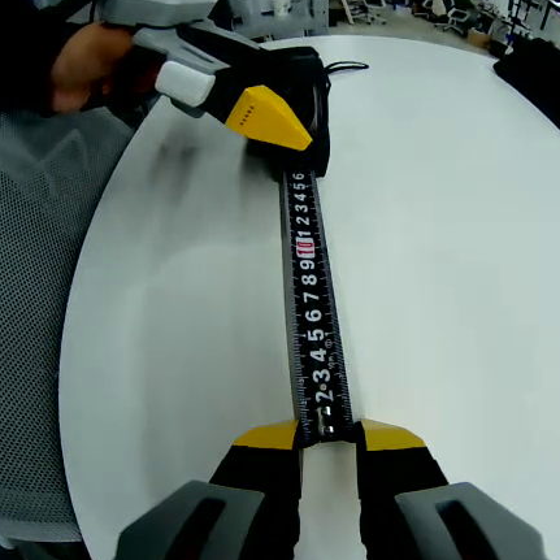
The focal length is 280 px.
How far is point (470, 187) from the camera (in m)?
0.183
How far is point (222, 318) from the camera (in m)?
0.150
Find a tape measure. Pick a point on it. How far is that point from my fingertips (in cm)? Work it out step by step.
Where the fingertips would meet: pixel (328, 418), depth ≈ 12.5 cm
Tape measure: pixel (315, 342), depth ≈ 12.6 cm
Ahead = object depth − fingertip depth = 12.6 − 12.5 = 0.1 cm
Right of the fingertips ≈ -0.7 cm
Down from the fingertips ≈ -3.9 cm
Distance = √(ahead² + right² + down²) = √(0.1² + (-0.7)² + (-3.9)²) = 4.0 cm
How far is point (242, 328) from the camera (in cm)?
14.7
